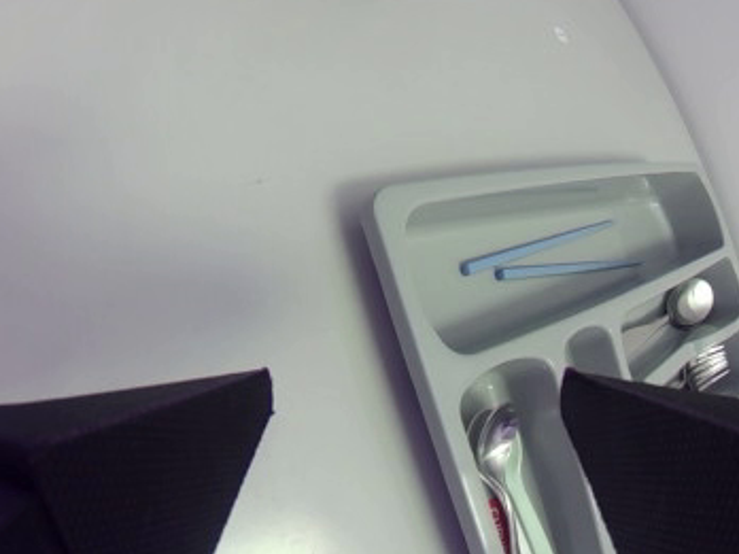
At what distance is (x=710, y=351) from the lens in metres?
0.339

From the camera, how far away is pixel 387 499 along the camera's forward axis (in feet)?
0.667

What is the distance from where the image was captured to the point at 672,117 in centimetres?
51.5

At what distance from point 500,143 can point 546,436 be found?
194 mm

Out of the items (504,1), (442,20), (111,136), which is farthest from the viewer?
(504,1)

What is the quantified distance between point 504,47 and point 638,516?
14.79 inches

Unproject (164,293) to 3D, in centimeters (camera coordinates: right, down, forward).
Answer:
(-8.4, 0.7, 18.4)

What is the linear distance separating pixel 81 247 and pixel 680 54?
73.5 cm

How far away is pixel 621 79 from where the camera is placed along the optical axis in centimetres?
46.2

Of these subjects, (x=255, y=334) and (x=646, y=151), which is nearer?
(x=255, y=334)

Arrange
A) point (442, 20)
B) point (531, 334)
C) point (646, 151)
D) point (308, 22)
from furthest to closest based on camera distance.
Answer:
point (646, 151) → point (442, 20) → point (308, 22) → point (531, 334)

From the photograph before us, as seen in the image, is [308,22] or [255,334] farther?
[308,22]

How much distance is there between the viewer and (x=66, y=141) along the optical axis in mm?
177

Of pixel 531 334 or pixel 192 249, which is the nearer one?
pixel 192 249

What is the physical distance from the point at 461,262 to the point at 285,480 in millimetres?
148

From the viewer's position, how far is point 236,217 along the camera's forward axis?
0.209 metres

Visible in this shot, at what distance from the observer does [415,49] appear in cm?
29.9

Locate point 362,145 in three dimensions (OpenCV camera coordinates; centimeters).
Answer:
(-0.5, -7.1, 25.4)

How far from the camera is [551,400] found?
0.219 meters

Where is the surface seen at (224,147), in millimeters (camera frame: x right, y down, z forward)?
(-69, -60, 214)

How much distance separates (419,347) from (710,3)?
0.668 metres

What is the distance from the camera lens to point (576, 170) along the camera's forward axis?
0.267 meters

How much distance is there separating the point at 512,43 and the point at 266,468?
1.209 feet
